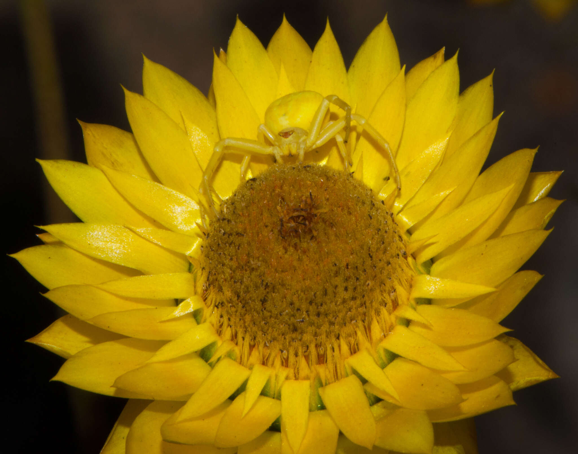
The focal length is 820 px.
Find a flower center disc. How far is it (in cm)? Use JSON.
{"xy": [303, 261], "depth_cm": 6.0}
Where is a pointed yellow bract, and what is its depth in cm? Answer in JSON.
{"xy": [118, 247], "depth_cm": 6.5}
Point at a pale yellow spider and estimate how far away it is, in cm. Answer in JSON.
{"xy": [294, 134], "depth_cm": 7.2}
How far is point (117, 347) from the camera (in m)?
0.061
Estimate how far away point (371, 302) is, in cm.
6.1
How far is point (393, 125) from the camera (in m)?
0.068
